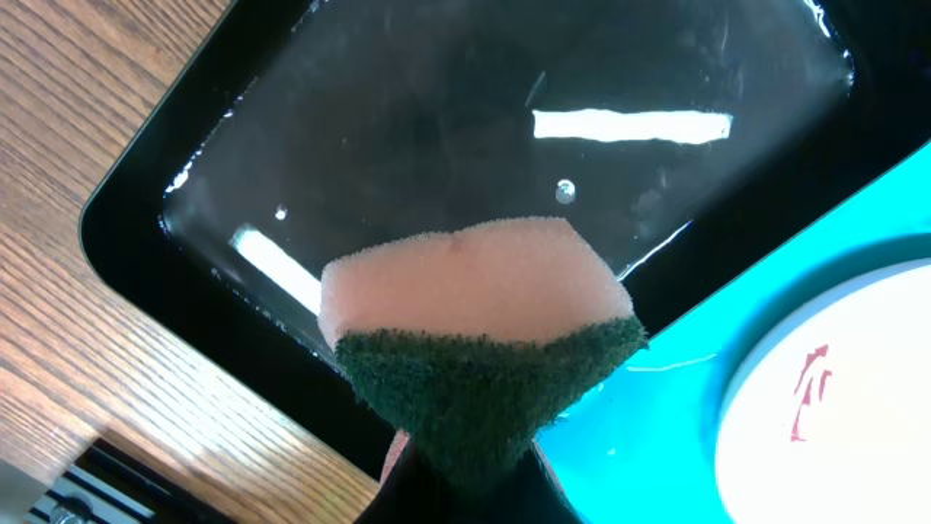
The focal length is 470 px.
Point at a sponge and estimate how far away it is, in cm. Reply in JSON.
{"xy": [480, 325], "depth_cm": 6.8}
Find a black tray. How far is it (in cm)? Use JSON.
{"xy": [874, 130], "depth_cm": 17.1}
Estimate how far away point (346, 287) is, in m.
0.074
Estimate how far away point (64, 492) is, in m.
0.257
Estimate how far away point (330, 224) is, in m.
0.210
